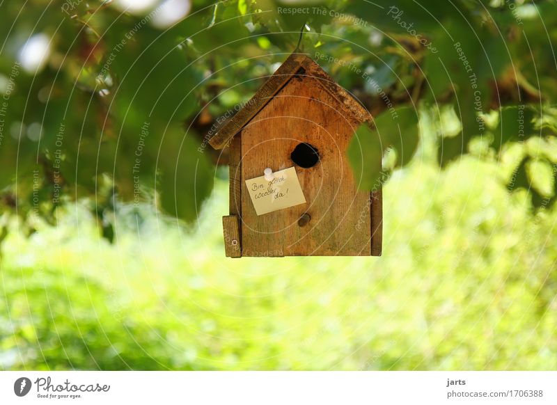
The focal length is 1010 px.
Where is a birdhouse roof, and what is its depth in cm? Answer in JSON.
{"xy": [276, 86], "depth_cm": 130.8}
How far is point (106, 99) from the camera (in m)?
1.453
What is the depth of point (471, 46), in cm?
127.4
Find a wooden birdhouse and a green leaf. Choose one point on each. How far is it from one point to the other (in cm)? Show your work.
Wooden birdhouse: at (298, 170), depth ≈ 134.6 cm
Green leaf: at (381, 140), depth ≈ 133.8 cm
Offset across the image ≈ 11.7 cm
Depth offset = 134.6 − 133.8 = 0.8 cm
Straight-line distance = √(offset across the image² + depth offset²) = √(11.7² + 0.8²) = 11.7 cm
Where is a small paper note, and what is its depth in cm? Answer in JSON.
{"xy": [276, 191], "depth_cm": 134.6}
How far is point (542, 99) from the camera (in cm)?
144.2
